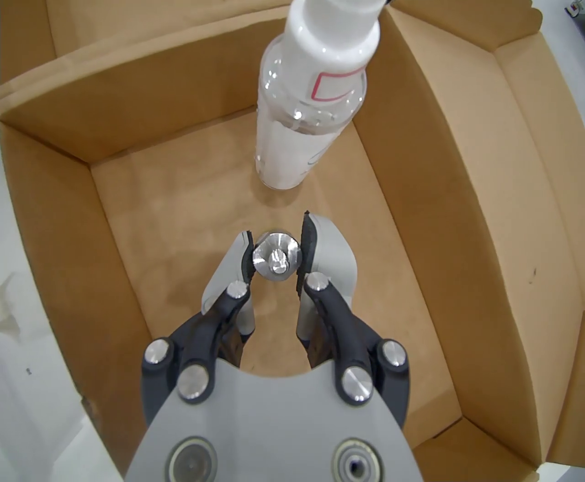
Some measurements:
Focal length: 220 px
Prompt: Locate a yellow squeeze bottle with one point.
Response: no yellow squeeze bottle visible

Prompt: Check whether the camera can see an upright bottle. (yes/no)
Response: yes

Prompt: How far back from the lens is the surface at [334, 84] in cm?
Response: about 6.4 centimeters

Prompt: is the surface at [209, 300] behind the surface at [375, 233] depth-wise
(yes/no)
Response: no

